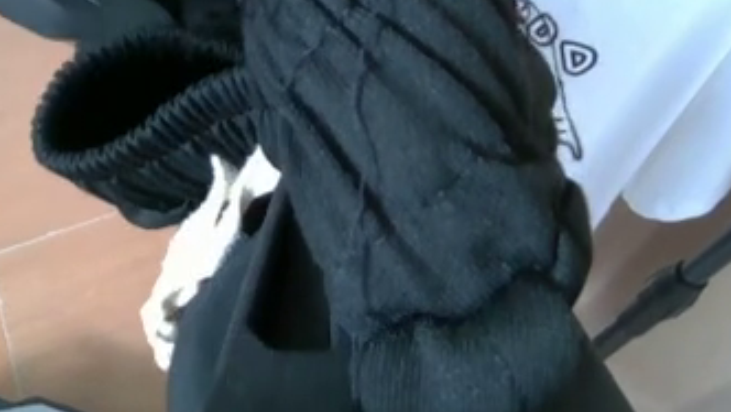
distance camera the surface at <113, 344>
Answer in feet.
4.1 feet.

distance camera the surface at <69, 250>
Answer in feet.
4.4 feet.

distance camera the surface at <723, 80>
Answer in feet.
1.9 feet.

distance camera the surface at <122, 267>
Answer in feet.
4.4 feet.

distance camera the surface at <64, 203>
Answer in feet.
4.5 feet.

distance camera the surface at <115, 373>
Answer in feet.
4.1 feet.

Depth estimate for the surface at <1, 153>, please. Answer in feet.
4.6 feet.

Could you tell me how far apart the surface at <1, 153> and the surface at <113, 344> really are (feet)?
1.6 feet.

